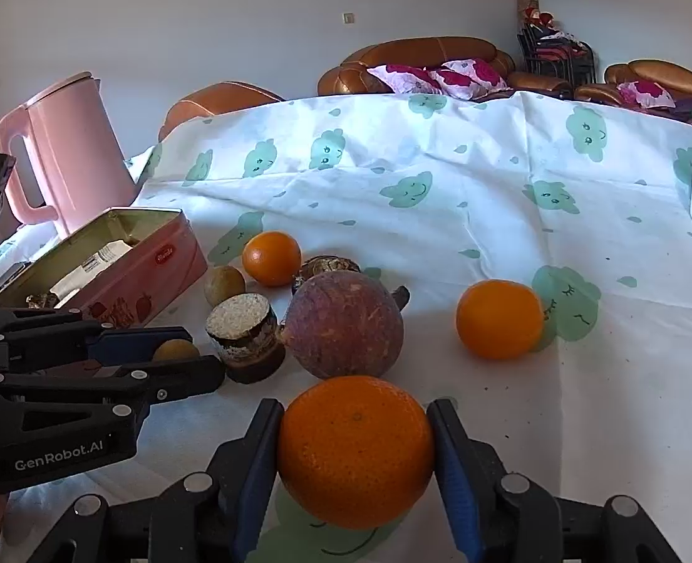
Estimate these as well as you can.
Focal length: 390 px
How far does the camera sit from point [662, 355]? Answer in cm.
Its depth is about 13.7 centimetres.
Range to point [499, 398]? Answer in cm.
About 14.4 centimetres.
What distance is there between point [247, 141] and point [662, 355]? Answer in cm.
About 48.3 centimetres, straight-line.
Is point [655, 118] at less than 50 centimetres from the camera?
Yes.
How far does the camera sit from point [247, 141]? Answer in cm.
Roughly 46.5 centimetres.
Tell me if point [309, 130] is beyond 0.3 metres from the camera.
Yes.
